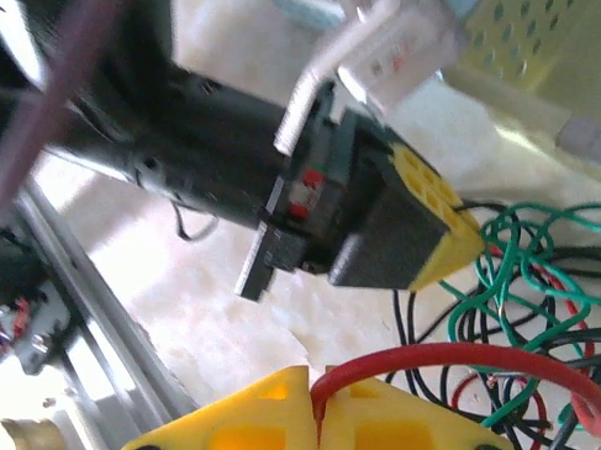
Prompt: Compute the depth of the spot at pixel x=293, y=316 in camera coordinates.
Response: Approx. 12 in.

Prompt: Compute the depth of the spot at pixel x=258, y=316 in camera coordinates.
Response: Approx. 12 in.

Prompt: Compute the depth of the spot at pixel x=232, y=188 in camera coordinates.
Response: Approx. 8 in.

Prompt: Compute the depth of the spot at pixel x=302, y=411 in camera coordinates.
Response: Approx. 3 in.

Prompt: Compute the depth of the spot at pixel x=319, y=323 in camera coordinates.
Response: Approx. 12 in.

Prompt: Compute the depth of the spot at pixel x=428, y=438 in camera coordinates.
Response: Approx. 3 in.

